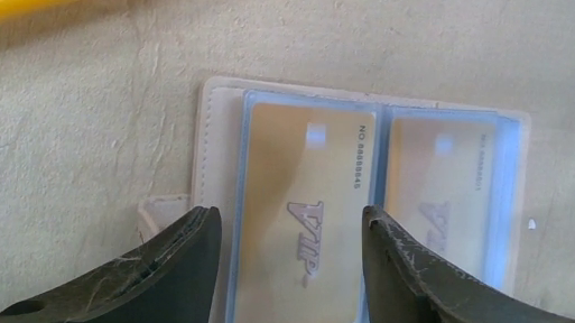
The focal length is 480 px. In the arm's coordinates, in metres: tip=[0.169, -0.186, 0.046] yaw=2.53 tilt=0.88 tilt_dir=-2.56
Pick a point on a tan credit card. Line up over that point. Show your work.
Tan credit card: pixel (312, 155)
Spot straight below the gripper: (261, 204)
Gap right in the picture: about 0.019 m
Gap up in the picture: about 0.017 m
Picture right, in the arm's axes = (cos(yaw), sin(yaw)) = (cos(2.53), sin(2.53)) = (-0.819, 0.574)
Picture up, in the arm's axes = (-sin(yaw), cos(yaw)) = (-0.574, -0.819)
Move = gap right * picture right + gap up * picture up = 0.019 * (-0.819, 0.574) + 0.017 * (-0.574, -0.819) = (-0.025, -0.003) m
Goal = tip + move = (0.169, -0.186) + (-0.025, -0.003) = (0.144, -0.189) m
Length of the move = sqrt((-0.025)^2 + (-0.003)^2) = 0.025 m
Lined up before moving (within 0.02 m)? 0.025 >= 0.02, so no
